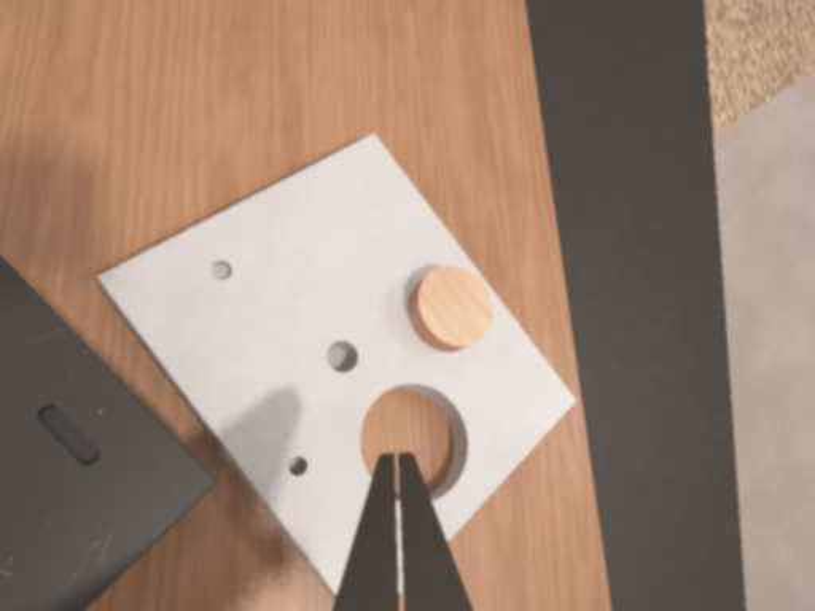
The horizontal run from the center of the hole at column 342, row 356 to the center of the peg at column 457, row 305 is 4.2 cm.
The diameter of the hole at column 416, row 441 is 3.8 cm.
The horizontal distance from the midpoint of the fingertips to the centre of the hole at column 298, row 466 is 0.9 cm.
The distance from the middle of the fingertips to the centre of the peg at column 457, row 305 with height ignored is 6.8 cm.
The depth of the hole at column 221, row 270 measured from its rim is 0.4 cm.
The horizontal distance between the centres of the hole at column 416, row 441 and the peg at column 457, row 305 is 4.6 cm.
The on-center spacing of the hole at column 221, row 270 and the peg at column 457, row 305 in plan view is 7.7 cm.
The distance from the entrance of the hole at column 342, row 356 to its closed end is 0.9 cm.
